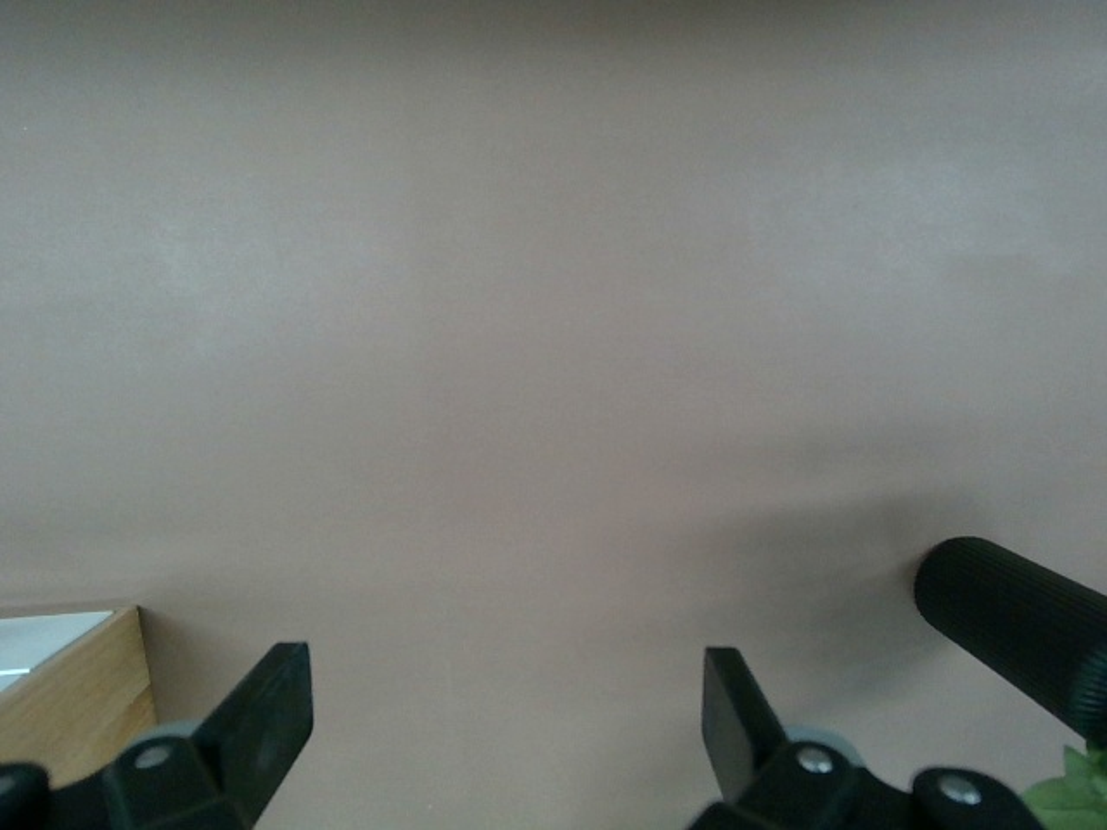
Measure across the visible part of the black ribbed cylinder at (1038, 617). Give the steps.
Physical size ≈ 8.7 cm
Opposite edges: (998, 672), (1067, 579)
Size in the image = √((1067 - 998)² + (672 - 579)²) = 116 px
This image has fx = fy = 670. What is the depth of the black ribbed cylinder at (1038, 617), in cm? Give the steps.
Distance = focal length · physical size / size in the image = 670 · 8.7 / 116 = 50.2 cm
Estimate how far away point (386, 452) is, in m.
0.577
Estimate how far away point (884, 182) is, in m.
0.566
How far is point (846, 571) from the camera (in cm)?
61.5
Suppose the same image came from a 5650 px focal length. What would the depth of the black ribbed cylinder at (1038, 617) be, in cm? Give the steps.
Distance = focal length · physical size / size in the image = 5650 · 8.7 / 116 = 423.7 cm
